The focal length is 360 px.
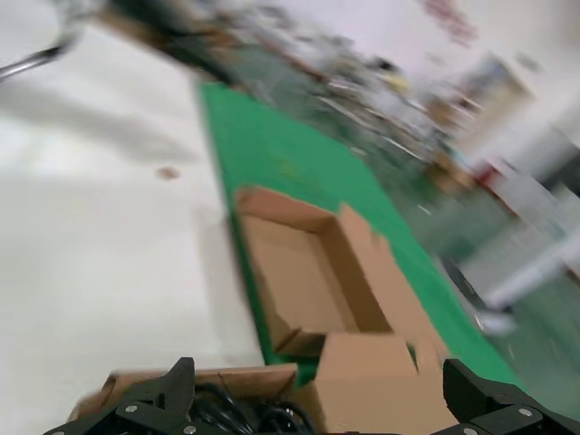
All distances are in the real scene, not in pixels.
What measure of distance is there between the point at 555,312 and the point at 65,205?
4.879 m

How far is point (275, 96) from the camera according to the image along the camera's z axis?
150.48 inches

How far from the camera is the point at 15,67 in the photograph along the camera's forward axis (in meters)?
0.412

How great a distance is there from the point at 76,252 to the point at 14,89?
27.8 cm

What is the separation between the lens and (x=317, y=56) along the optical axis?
4.888 metres

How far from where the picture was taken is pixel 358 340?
1.349ft

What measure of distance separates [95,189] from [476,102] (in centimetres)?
596.4

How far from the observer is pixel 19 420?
242mm

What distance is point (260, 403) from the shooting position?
346 mm

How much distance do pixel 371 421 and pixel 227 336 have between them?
17.5 centimetres

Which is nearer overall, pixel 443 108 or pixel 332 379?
pixel 332 379

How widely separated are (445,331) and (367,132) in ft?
14.776

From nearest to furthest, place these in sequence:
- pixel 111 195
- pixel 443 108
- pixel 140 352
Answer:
1. pixel 140 352
2. pixel 111 195
3. pixel 443 108

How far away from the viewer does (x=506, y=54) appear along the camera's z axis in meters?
4.986

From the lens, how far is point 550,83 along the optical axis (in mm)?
5198

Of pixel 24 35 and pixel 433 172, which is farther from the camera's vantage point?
pixel 433 172

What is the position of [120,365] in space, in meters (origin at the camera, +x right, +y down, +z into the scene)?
(-0.150, 0.127, 0.307)

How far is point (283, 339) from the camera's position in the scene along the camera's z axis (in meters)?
0.390

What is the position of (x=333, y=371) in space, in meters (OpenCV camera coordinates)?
(0.044, 0.160, 0.373)

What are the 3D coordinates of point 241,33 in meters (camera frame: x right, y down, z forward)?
(-0.582, -2.153, 4.069)

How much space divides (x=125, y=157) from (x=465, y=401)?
50.4cm

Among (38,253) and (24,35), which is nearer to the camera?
(38,253)

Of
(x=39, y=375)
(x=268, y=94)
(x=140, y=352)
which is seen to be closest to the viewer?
(x=39, y=375)
